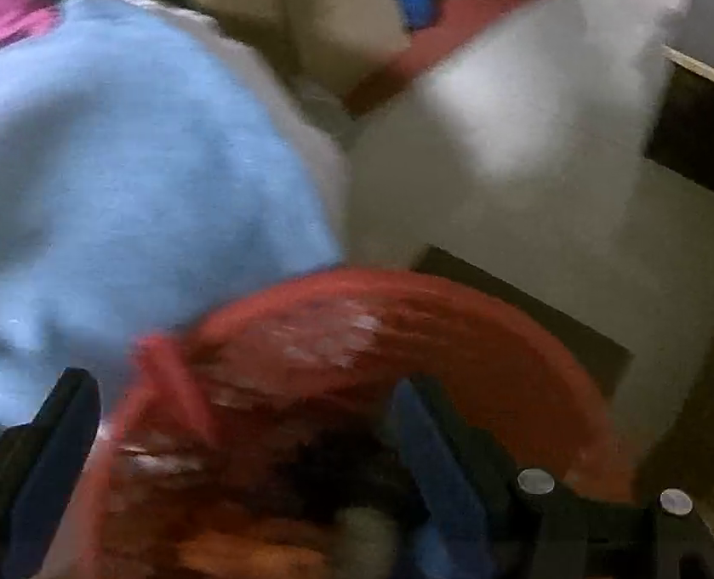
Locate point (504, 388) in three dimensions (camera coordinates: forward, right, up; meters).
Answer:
(0.256, 0.076, -0.050)

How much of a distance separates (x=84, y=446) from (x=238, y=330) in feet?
0.523

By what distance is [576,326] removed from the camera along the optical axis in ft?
1.226

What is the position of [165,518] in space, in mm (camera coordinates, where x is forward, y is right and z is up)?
(231, -89, -117)

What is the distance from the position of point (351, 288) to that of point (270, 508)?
0.115 m

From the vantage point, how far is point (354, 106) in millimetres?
884

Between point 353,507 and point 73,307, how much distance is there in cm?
16.1

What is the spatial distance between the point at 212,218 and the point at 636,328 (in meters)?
0.561

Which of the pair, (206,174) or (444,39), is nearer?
(206,174)

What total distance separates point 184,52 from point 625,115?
0.804m

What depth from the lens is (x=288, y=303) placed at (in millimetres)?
257

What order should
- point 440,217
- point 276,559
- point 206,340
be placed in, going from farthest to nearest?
1. point 440,217
2. point 206,340
3. point 276,559

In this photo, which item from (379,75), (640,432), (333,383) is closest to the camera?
(333,383)

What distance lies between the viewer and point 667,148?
0.706 metres

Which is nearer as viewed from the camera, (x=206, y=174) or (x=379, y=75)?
(x=206, y=174)

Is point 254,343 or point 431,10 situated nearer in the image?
point 254,343

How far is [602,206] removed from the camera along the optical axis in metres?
0.713

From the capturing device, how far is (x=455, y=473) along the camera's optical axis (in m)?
0.087

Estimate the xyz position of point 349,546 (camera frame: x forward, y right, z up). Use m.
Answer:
(0.223, 0.002, -0.119)

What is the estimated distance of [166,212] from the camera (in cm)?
24.7

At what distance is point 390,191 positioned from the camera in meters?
0.767

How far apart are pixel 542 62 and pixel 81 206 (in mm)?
935

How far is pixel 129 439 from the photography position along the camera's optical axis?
0.224 metres
